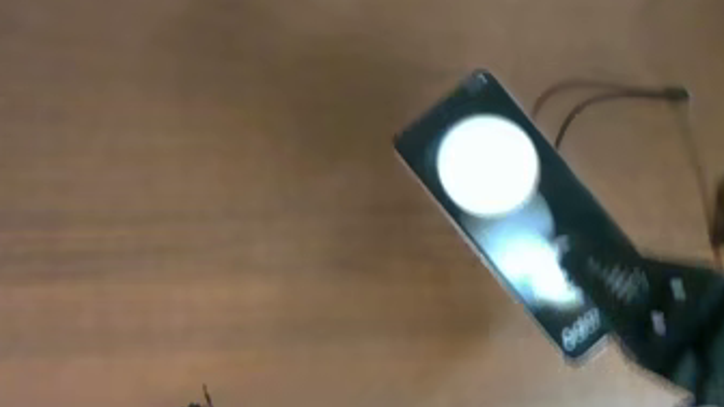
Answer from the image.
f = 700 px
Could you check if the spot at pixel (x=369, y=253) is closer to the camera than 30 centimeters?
No

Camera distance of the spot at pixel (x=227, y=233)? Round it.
Maybe 52 centimeters.

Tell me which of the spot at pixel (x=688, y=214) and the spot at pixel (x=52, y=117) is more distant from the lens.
The spot at pixel (x=688, y=214), it's more distant.

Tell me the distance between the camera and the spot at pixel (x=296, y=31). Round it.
Roughly 55 centimeters.

